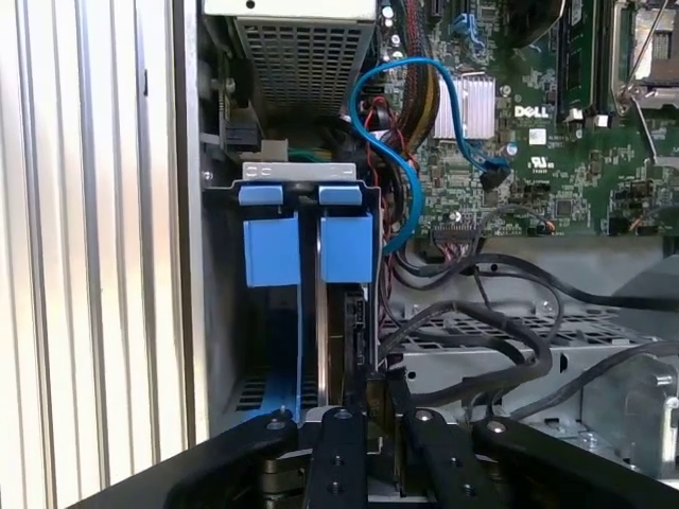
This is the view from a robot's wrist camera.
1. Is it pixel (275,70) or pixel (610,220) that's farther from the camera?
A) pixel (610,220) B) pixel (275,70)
A
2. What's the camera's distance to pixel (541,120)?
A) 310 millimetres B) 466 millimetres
A
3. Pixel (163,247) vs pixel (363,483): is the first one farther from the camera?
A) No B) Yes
B
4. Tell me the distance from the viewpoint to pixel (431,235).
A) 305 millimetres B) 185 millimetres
A
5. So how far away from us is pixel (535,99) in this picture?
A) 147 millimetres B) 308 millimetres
B
